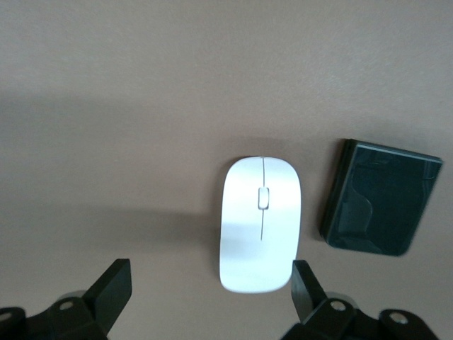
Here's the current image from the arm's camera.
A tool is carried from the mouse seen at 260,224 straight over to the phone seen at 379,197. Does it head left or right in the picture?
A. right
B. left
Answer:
A
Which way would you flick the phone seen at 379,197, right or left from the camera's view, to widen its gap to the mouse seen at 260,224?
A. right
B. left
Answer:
A
